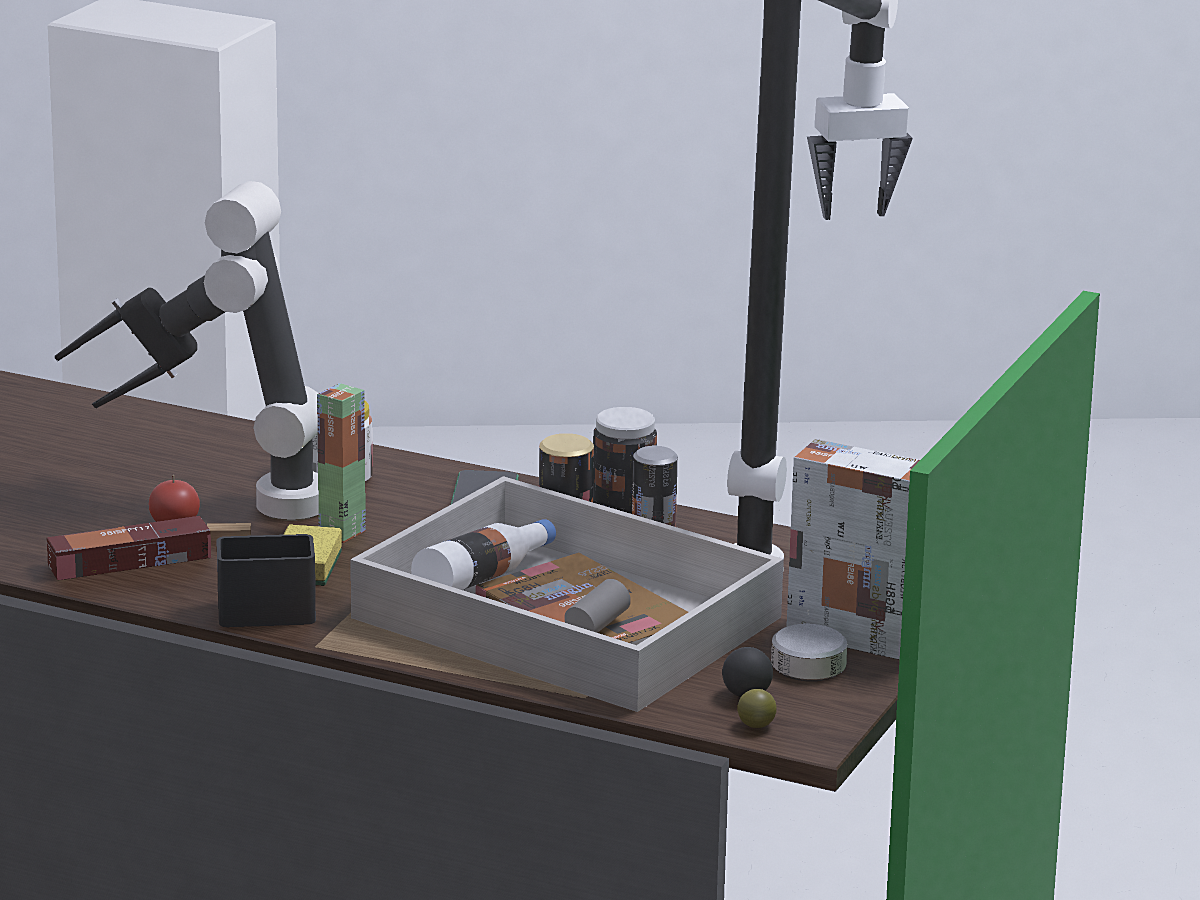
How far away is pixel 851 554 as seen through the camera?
4.168m

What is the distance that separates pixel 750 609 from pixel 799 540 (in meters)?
0.100

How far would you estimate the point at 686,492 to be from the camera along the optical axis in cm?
660.3

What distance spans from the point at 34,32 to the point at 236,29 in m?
0.915

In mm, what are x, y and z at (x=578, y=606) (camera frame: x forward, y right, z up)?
(4136, -24, -176)

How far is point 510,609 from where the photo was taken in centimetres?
411.8

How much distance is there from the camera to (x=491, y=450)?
22.193 feet

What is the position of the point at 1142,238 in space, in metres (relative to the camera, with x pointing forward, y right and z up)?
(6.820, 1.006, 0.392)

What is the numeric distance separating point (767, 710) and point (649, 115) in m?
2.799

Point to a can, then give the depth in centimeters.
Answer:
(809, 652), 412.3 centimeters

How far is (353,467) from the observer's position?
443.4cm

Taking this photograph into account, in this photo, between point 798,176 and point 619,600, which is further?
point 798,176

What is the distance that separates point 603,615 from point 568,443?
1.170ft

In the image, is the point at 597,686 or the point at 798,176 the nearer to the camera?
the point at 597,686

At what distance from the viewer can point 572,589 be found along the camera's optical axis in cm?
427.4

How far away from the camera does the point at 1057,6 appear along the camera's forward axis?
6.632m

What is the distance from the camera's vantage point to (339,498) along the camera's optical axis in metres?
4.435
